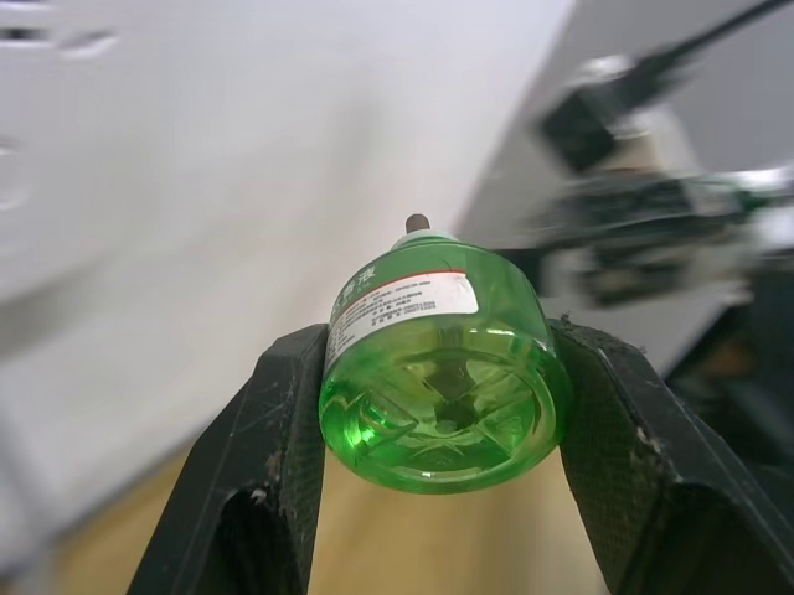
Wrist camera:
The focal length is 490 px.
Jaw opening for the liquid bottle?
Options: 21.6 cm | 4.5 cm | 7.6 cm | 12.8 cm
=> 4.5 cm
